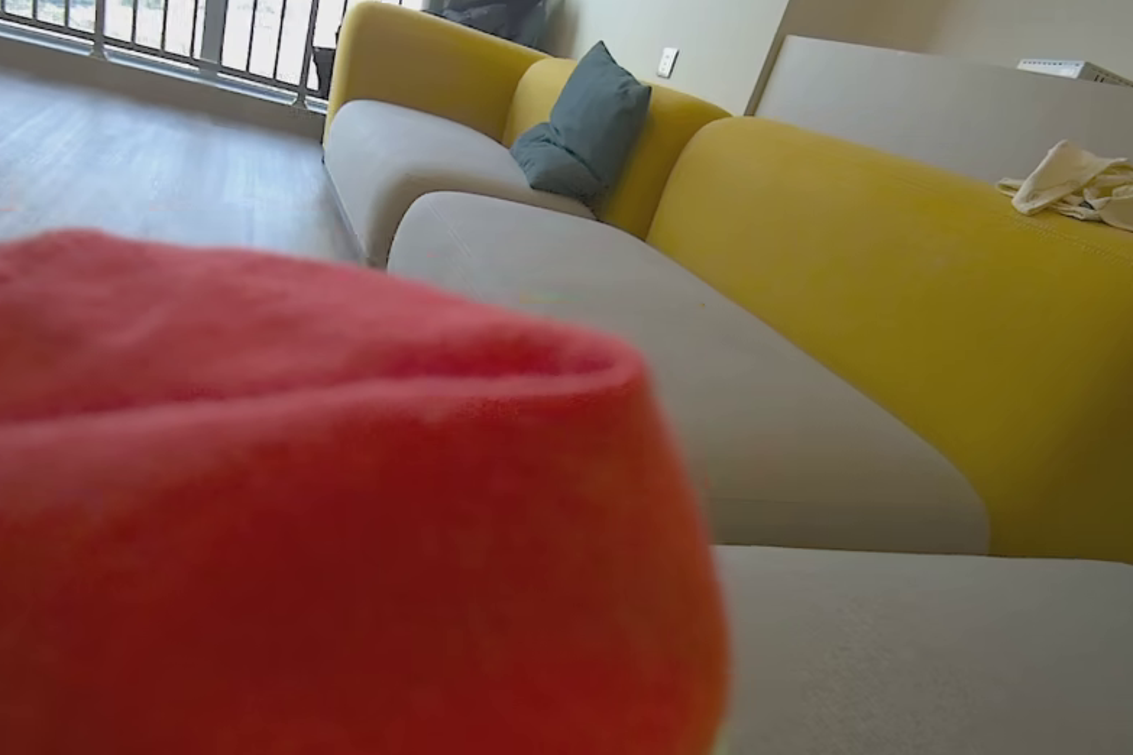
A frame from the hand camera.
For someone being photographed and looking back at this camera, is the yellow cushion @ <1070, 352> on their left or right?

Left

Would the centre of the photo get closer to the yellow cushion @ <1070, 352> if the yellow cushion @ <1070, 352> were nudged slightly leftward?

Yes

